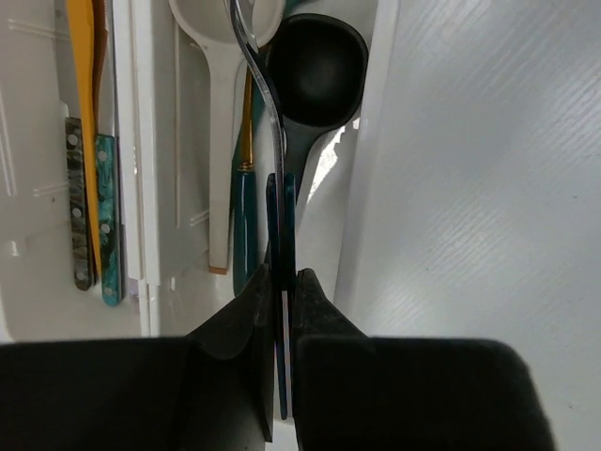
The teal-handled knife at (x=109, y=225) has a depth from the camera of 9 inches.
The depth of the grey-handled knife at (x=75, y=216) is 9 inches.
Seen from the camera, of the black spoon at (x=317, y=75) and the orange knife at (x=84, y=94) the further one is the orange knife.
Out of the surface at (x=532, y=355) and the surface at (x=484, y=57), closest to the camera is the surface at (x=484, y=57).
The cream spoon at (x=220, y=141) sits 7 inches from the camera.
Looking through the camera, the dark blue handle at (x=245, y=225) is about 8 inches away.
